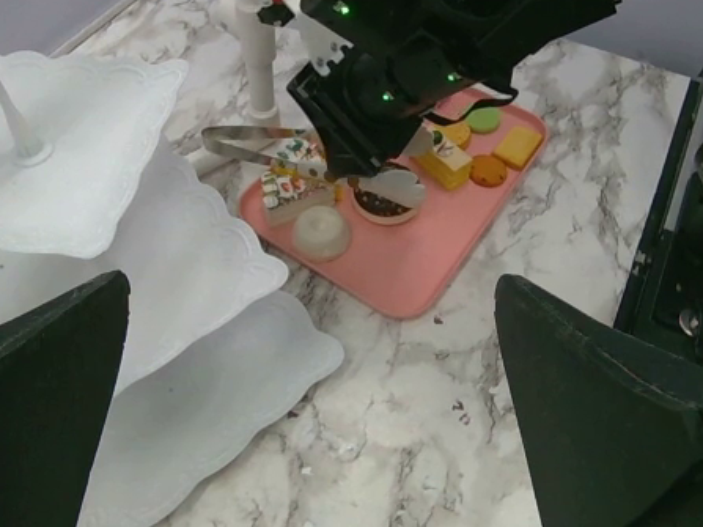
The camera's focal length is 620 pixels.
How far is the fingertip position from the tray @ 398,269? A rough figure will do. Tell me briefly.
Straight-line range from the fingertips to the tray @ 398,269: 44 centimetres.
